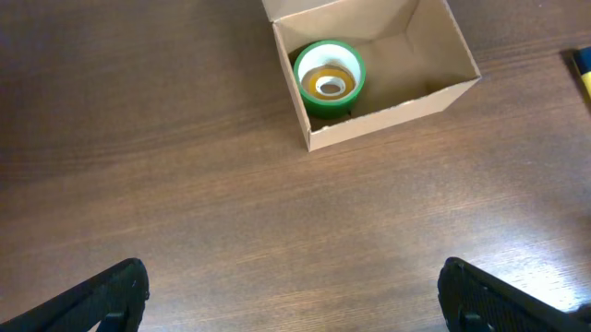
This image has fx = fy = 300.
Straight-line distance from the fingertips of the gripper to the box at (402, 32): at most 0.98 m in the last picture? Yep
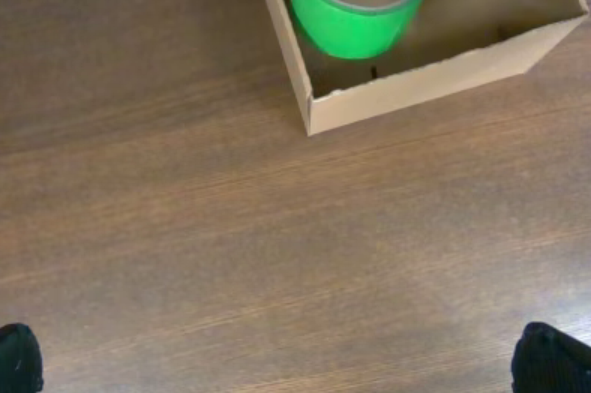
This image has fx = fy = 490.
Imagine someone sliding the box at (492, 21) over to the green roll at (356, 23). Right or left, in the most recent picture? Left
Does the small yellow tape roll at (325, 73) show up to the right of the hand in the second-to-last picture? Yep
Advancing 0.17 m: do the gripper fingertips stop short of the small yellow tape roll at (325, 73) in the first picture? Yep
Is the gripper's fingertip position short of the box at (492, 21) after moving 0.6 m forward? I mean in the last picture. Nope
